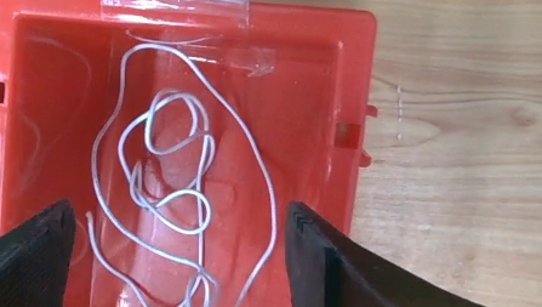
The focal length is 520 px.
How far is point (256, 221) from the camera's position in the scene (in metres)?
0.23

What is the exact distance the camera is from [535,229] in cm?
22.6

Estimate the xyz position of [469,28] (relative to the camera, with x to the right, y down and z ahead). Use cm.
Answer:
(7.9, -5.0, 22.0)

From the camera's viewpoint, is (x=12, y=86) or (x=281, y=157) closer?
(x=12, y=86)

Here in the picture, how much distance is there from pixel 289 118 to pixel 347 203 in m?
0.08

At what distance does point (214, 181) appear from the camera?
0.764 feet

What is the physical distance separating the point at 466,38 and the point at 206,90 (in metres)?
0.11

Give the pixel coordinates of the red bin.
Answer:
[311, 125]

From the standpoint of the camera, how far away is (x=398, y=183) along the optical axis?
0.752 ft

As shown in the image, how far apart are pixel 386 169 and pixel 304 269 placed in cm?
11.5

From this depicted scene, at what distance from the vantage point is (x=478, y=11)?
219mm

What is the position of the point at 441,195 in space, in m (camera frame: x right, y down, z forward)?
(0.070, 0.018, 0.228)

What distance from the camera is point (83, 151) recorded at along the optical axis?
211 mm

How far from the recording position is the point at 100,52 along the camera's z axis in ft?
0.69

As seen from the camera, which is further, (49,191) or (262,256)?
(262,256)

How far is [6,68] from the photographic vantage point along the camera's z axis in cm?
15.8

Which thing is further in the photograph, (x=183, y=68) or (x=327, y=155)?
(x=183, y=68)

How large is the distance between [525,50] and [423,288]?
0.16m
